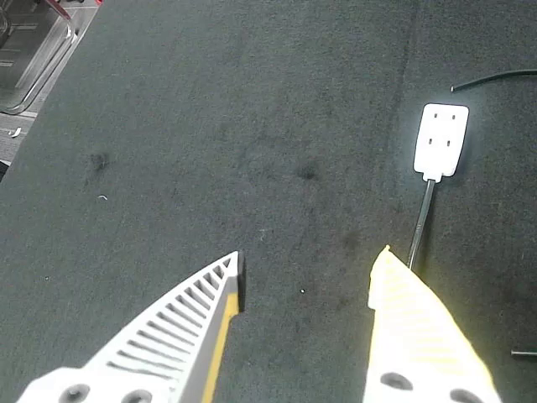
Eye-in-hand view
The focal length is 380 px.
the white outlet socket camera range (centimetres): 26.9
length estimate for the white outlet socket (centimetres): 5.6
